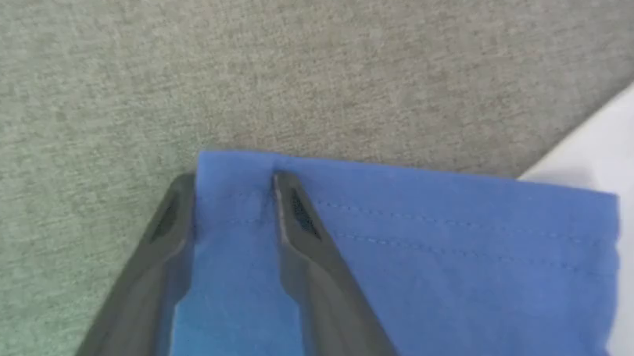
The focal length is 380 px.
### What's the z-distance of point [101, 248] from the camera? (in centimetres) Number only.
8.9

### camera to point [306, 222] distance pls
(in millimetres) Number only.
84

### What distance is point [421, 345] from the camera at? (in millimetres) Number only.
104

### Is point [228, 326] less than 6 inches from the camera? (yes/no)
yes

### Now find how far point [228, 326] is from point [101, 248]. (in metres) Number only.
0.036

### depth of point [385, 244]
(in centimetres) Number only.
10.1

